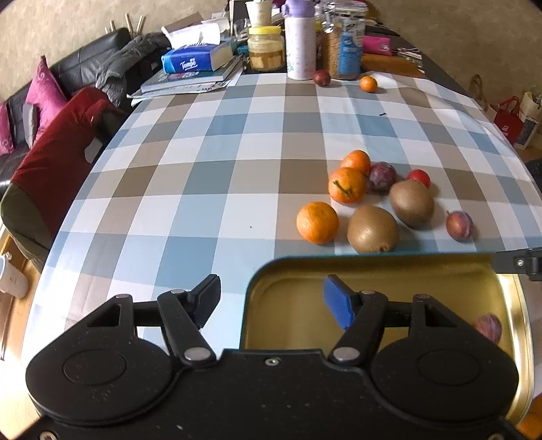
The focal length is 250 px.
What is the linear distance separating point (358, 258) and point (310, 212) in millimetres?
65

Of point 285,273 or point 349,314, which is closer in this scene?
point 349,314

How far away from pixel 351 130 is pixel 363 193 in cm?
15.6

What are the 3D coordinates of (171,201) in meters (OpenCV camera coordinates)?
(-0.134, -0.025, 0.314)

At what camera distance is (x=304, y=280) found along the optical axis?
23.8cm

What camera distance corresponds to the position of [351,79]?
0.487 meters

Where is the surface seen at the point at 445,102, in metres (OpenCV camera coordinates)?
(0.394, -0.272, 0.433)

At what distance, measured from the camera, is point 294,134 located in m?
0.376

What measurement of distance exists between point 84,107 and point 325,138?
555mm

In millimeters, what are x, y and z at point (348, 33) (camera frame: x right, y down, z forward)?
(153, -381, 393)

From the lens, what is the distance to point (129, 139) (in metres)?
0.417

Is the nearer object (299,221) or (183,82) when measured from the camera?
(299,221)

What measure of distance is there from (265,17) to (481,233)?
64.4 centimetres

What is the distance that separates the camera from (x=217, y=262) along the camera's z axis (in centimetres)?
26.0

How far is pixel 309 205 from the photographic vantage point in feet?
0.831

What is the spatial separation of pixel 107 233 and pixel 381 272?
0.343 m

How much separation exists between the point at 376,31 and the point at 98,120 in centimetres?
114.9

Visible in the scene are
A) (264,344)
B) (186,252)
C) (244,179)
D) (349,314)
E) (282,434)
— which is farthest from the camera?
(244,179)

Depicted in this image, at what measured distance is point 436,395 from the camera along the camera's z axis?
38mm

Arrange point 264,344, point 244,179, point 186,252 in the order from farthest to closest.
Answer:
point 244,179, point 186,252, point 264,344

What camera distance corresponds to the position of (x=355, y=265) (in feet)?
0.748

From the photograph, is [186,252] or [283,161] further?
[283,161]

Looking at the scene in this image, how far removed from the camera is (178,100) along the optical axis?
487mm
